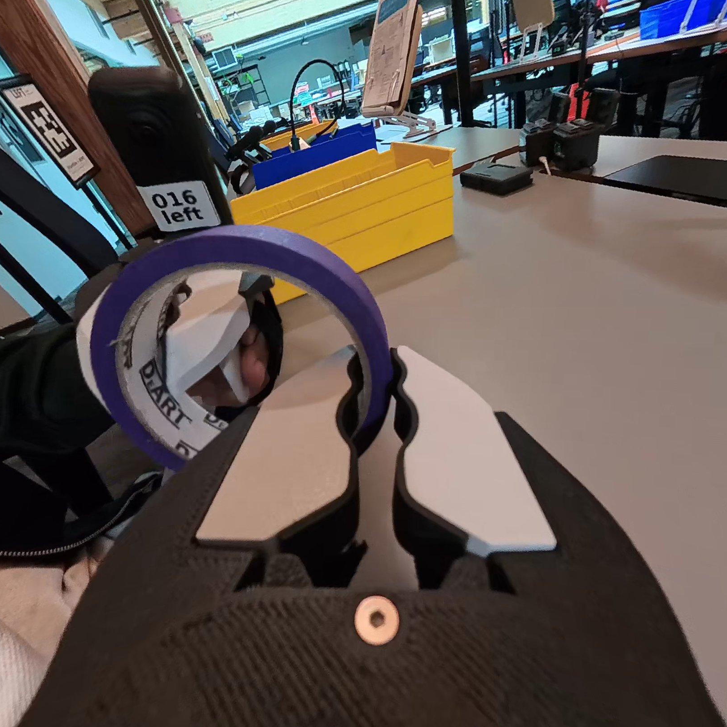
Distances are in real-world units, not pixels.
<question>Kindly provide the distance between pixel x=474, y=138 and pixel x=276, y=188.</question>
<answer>around 60.0 cm</answer>
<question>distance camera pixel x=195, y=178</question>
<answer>around 21.6 cm</answer>
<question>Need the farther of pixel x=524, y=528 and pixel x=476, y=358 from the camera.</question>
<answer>pixel x=476, y=358</answer>
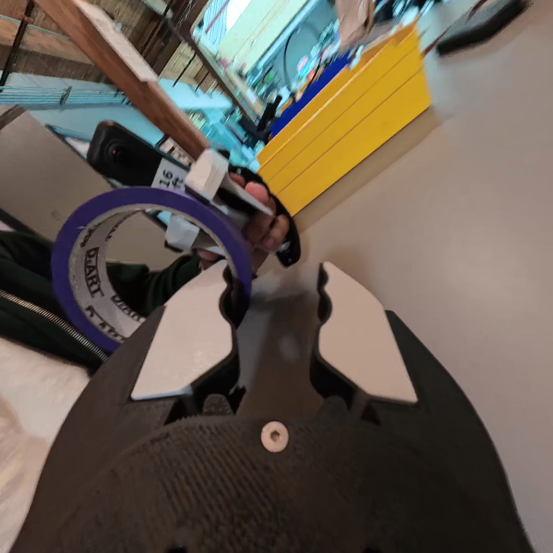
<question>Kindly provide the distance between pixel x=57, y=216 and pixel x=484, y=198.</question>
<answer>around 498.9 cm</answer>
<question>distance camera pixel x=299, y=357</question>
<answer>around 20.5 cm</answer>
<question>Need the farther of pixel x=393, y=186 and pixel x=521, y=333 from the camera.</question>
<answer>pixel x=393, y=186</answer>
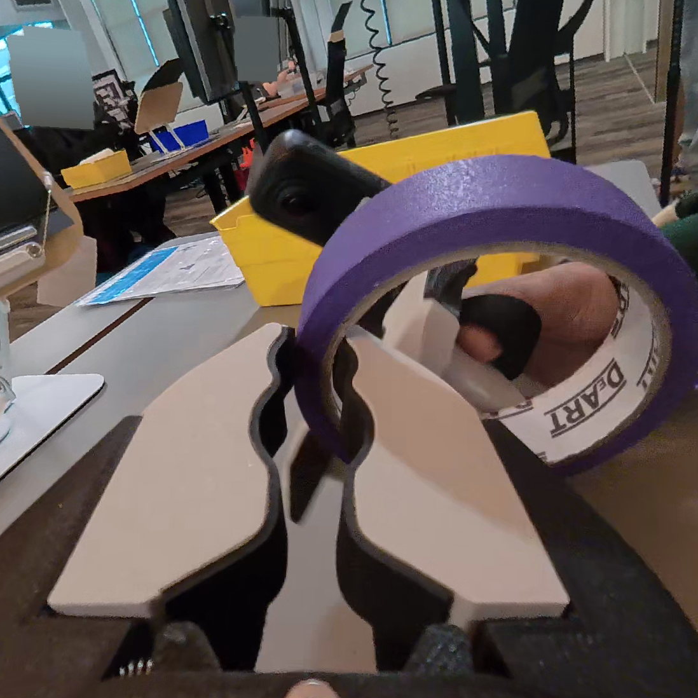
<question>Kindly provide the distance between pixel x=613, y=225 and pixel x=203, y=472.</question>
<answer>around 8.6 cm</answer>
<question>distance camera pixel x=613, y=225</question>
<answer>around 9.9 cm</answer>
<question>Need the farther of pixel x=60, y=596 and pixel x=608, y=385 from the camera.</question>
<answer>pixel x=608, y=385</answer>
